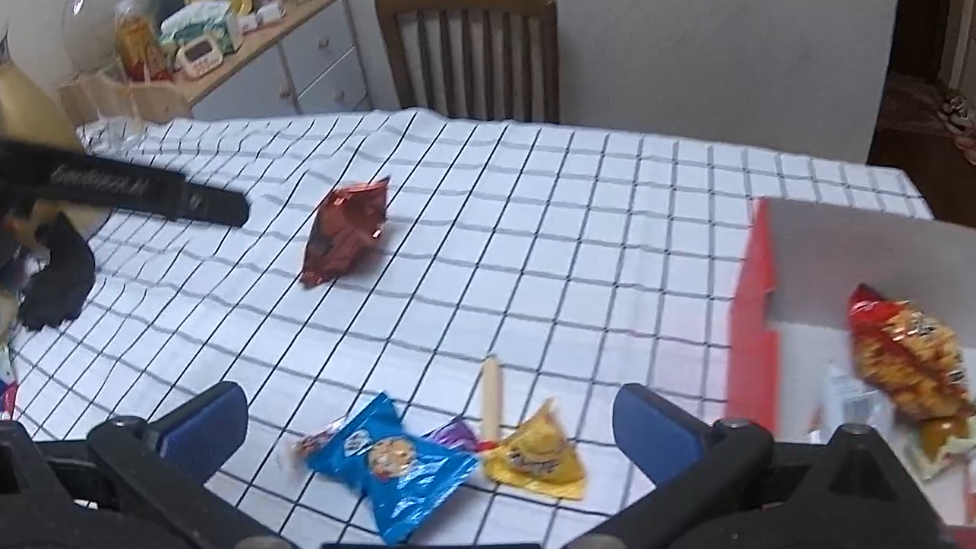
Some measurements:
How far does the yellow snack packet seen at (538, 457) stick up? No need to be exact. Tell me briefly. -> The yellow snack packet seen at (538, 457) stands 37 millimetres high.
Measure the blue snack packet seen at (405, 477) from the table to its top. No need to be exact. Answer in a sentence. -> In this pose, the height of the blue snack packet seen at (405, 477) is 36 millimetres.
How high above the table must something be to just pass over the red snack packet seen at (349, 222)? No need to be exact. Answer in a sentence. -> Measured up from the table, the highest point of the red snack packet seen at (349, 222) is at 52 millimetres.
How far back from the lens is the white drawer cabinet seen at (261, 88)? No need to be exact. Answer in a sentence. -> In this image, the depth of the white drawer cabinet seen at (261, 88) is roughly 1011 millimetres.
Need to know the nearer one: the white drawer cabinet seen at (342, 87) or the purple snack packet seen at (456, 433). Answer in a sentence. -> When the white drawer cabinet seen at (342, 87) and the purple snack packet seen at (456, 433) are compared by distance to the camera, the closer is the purple snack packet.
